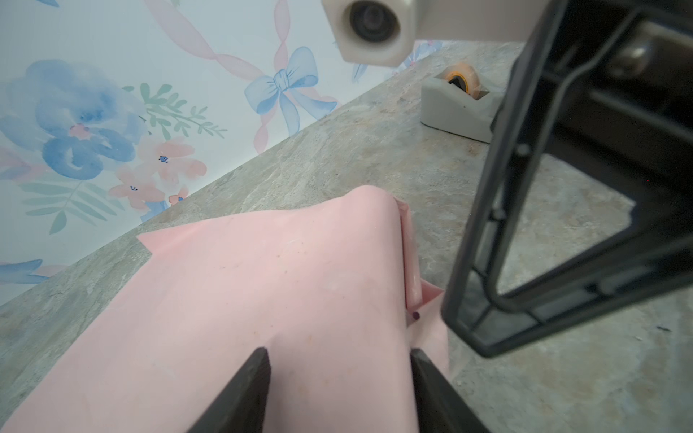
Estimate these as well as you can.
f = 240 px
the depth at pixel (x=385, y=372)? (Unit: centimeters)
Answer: 8.2 cm
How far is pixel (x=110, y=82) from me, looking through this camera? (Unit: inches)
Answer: 13.6 in
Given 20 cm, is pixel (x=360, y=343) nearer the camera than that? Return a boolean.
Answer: True
